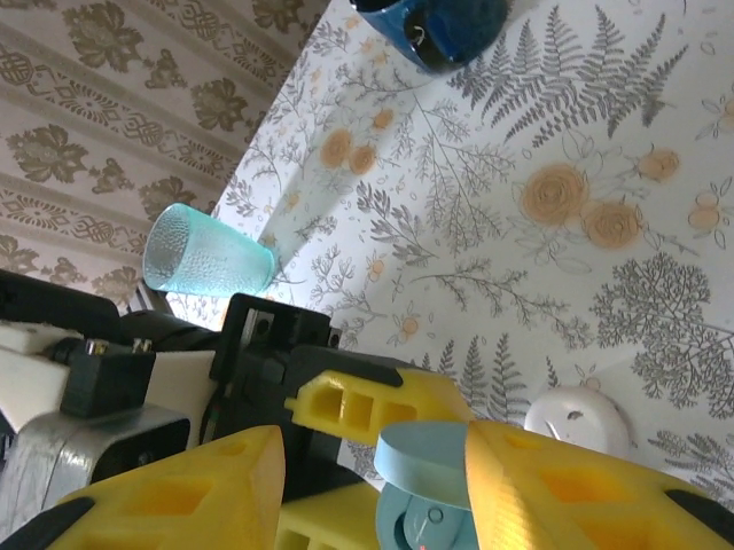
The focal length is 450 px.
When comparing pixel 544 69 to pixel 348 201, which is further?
pixel 348 201

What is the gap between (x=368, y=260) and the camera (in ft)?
1.195

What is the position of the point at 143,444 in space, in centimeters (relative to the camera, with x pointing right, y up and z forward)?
(-5.8, -4.3, 11.4)

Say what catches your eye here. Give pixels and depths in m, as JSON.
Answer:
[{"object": "lid", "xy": [430, 464], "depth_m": 0.100}, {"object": "teal tumbler", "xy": [207, 254], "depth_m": 0.371}]

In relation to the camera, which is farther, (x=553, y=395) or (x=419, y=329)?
(x=419, y=329)

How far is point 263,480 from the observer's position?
0.255 ft

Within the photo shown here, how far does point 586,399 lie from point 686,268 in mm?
84

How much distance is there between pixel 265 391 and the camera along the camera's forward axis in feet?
0.499

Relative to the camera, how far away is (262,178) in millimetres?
492

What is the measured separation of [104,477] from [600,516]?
4.03 inches

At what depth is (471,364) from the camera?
0.287 metres

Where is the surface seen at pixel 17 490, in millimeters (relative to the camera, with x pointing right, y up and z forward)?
(-80, -49, 101)

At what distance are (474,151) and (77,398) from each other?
0.287 meters

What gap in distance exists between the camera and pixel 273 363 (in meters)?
0.152

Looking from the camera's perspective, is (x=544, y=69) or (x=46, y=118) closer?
(x=544, y=69)

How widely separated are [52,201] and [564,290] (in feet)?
1.798

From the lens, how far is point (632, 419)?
0.225m

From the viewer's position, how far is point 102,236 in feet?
1.844
